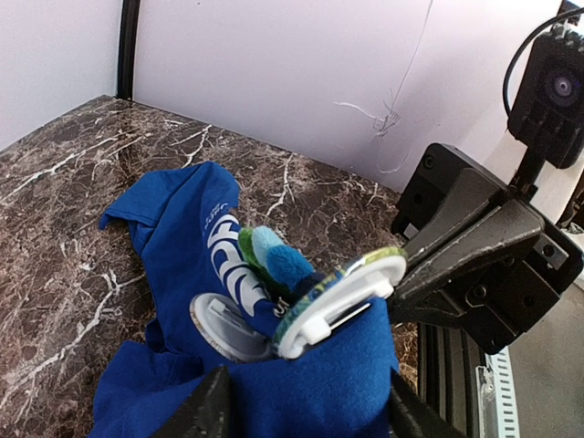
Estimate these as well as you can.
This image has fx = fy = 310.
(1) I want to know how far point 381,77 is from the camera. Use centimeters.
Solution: 51.3 centimeters
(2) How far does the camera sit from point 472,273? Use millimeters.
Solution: 121 millimeters
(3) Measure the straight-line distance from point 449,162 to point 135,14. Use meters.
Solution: 0.721 meters
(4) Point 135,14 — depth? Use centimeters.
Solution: 54.0 centimeters
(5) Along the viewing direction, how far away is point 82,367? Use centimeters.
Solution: 21.3 centimeters
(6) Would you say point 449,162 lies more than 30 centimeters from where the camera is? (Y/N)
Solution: N
